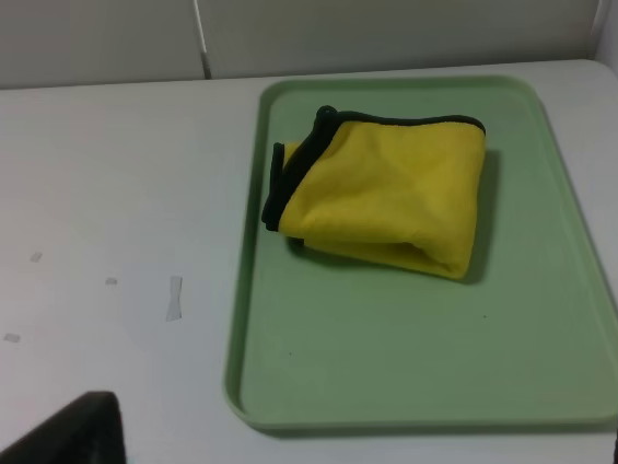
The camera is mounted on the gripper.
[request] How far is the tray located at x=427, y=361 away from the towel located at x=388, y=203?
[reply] 12.6 centimeters
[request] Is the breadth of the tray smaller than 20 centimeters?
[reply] no
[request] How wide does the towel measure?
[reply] 16.3 centimeters
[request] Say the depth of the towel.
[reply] 49.3 centimeters
